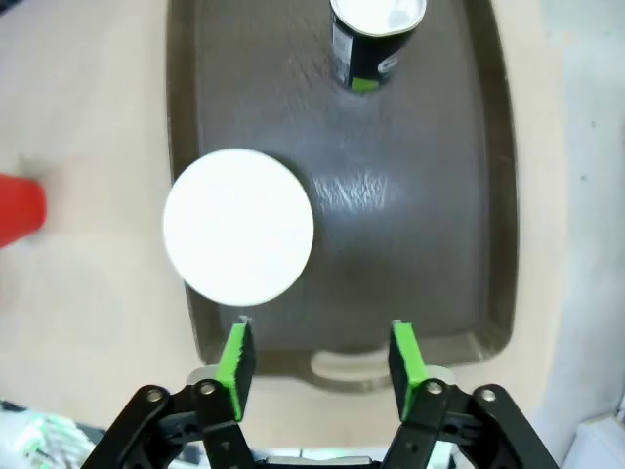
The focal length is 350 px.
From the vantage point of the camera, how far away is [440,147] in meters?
0.283

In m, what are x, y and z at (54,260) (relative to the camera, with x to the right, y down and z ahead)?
(-0.297, 0.020, 0.323)

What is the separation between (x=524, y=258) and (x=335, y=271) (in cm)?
18.2

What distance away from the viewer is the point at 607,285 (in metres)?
1.178

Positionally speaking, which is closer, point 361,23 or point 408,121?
point 361,23

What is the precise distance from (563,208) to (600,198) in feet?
4.046

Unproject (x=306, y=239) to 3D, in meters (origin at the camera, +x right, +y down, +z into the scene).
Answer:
(-0.008, -0.002, 0.247)

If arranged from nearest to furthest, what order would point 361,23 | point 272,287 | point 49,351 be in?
1. point 361,23
2. point 272,287
3. point 49,351

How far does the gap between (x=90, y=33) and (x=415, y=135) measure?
1.154 ft

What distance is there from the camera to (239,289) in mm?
256

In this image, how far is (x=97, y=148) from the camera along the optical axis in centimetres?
29.9

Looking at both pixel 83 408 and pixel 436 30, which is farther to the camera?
pixel 83 408

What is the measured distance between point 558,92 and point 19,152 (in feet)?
1.932

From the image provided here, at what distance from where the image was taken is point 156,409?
84mm

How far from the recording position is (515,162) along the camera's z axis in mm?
259

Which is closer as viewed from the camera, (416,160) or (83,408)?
(416,160)

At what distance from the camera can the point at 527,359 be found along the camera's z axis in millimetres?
316

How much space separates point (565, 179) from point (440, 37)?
0.179 meters

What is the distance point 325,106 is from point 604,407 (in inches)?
82.69

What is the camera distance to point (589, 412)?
1309 mm

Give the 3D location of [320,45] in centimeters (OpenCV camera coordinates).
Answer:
(0.3, -16.8, 27.2)

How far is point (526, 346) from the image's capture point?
31.3cm

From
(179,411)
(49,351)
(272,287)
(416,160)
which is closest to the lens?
(179,411)
